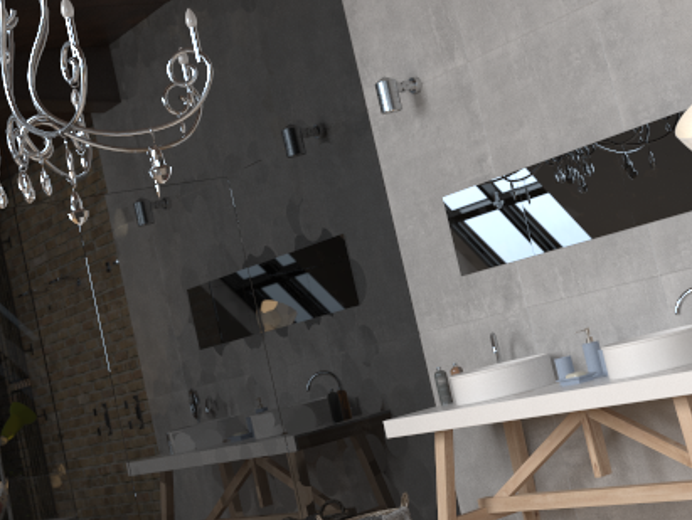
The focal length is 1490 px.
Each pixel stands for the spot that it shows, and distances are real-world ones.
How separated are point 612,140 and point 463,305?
1345 mm

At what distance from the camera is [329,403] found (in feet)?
22.9

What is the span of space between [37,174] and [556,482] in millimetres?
2604

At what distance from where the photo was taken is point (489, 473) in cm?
700

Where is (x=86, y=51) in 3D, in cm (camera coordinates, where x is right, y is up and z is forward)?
(-114, 92, 666)

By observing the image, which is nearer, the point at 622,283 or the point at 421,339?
the point at 622,283

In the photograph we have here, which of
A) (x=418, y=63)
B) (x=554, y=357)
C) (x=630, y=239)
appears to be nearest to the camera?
(x=630, y=239)

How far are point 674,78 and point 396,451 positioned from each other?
2429 millimetres

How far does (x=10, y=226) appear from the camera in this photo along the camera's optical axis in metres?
6.35

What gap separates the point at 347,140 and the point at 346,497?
170 cm

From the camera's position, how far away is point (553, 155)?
6260 mm

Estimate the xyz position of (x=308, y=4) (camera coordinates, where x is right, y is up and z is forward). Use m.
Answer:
(-0.18, 1.25, 7.30)

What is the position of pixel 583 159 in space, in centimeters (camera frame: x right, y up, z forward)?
(98, 42, 609)

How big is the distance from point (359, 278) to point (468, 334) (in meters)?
0.61

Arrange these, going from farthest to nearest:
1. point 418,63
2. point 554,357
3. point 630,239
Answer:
point 418,63 → point 554,357 → point 630,239

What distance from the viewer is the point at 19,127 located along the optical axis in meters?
5.27

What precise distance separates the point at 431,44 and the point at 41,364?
2.23 meters

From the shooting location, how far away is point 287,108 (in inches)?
281

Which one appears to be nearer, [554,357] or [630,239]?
[630,239]

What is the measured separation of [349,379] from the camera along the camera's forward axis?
7.06 metres

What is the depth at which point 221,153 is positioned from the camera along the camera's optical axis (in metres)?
6.91

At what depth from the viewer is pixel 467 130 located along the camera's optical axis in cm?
673
